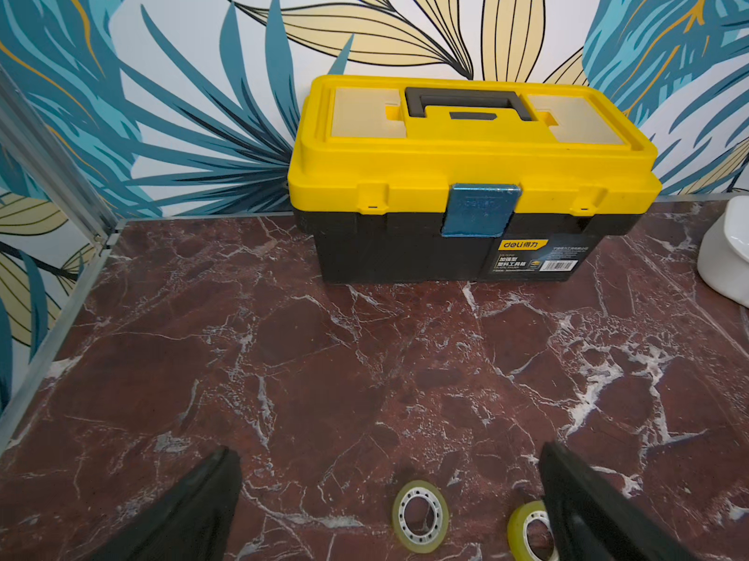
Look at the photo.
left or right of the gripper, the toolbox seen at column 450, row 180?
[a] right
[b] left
a
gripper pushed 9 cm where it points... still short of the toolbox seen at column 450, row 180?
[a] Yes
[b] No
a
